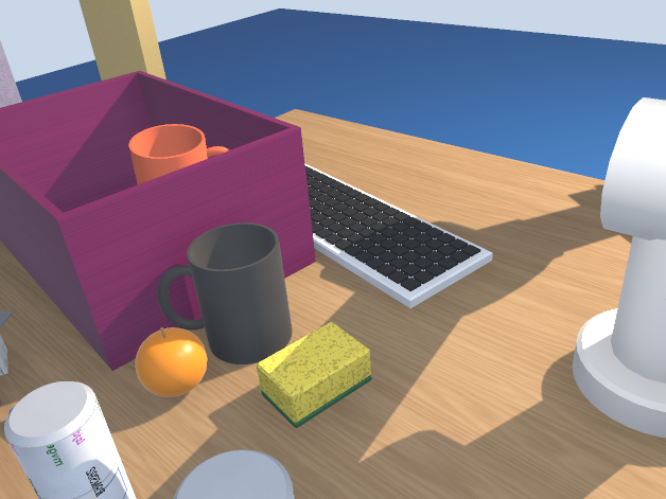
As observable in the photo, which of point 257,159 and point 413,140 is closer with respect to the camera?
point 257,159

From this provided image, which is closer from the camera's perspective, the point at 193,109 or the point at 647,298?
the point at 647,298

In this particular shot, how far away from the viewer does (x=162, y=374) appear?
0.523 meters

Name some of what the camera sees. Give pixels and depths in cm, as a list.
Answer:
- mug (235, 295): 54.3 cm
- sponge (314, 373): 51.4 cm
- keyboard (386, 242): 72.4 cm

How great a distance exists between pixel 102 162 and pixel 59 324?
1.040 feet

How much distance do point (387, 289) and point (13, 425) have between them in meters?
0.392

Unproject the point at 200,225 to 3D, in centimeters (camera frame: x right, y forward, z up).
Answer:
(-13.1, 60.1, 2.4)

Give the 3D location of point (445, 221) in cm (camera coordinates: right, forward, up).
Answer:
(14.6, 78.7, 3.6)

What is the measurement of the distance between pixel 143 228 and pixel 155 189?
0.038 metres

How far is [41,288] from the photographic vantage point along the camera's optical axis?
2.387 ft

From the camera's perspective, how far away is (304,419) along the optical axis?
0.515 meters

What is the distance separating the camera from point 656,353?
1.535ft

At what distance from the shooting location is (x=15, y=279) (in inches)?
29.58

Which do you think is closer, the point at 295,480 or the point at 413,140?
the point at 295,480

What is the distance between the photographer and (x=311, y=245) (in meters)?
0.715

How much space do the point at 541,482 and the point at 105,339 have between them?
1.311 feet

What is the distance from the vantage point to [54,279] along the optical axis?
0.632 meters

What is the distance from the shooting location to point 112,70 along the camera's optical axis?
1.982 metres
